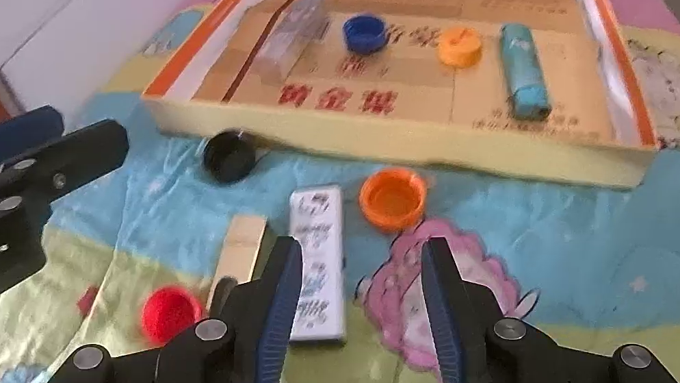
The teal tube near (529,104), when compared with the small orange cap near (393,196) in the photo, sits on the right.
Looking at the image, the teal tube near (529,104) is positioned relative to the small orange cap near (393,196) in this vertical direction: up.
